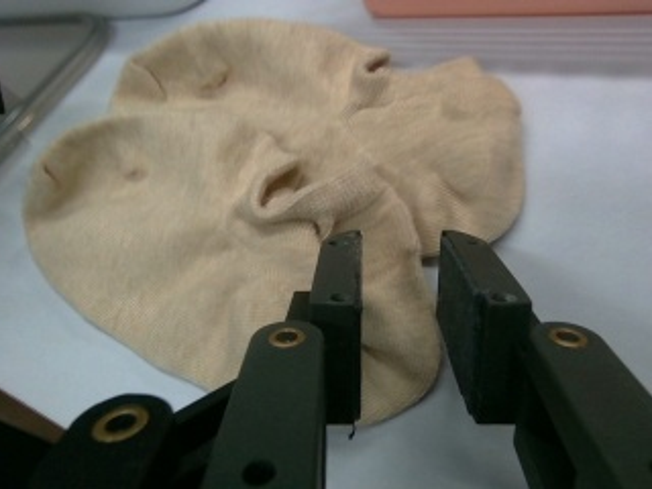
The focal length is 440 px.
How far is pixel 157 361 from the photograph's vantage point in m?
0.132

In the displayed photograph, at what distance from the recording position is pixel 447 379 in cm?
8.9

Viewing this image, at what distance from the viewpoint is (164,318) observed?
0.127m

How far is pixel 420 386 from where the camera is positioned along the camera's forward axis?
0.089 m

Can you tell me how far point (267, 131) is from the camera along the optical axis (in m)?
0.147

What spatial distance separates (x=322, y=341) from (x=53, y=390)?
0.384 ft

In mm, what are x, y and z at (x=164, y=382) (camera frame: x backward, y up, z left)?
(-124, -37, 43)

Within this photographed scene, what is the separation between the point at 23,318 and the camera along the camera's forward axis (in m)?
0.166

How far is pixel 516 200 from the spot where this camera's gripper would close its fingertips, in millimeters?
40

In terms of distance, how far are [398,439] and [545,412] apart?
0.046 m

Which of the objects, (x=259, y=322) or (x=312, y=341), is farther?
(x=259, y=322)

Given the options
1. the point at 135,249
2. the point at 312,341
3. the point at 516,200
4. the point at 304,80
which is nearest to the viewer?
the point at 312,341

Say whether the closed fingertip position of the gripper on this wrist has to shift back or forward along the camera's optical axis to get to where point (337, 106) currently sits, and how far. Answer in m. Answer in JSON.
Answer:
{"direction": "forward", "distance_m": 0.045}

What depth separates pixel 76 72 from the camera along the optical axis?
258 mm

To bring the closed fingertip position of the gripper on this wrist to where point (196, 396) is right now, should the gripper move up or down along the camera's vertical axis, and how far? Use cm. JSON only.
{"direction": "down", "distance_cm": 2.9}

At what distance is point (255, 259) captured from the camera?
114 mm

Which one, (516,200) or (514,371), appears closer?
(514,371)

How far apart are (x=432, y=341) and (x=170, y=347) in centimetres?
7.1

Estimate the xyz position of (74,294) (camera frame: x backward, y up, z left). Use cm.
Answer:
(-15.7, -1.7, 8.4)

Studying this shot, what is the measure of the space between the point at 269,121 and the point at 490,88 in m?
0.076

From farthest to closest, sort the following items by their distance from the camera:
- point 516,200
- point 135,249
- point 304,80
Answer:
point 304,80 → point 135,249 → point 516,200

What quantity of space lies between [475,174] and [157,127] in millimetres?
115

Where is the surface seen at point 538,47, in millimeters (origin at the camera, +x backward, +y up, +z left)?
(-153, 71, -77)

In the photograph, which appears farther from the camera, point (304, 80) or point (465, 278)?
point (304, 80)

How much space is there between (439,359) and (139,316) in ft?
0.316

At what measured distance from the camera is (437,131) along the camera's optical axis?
5.26 inches

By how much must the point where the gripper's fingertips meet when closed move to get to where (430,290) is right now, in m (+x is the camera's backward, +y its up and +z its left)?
(0.011, -0.004, -0.005)
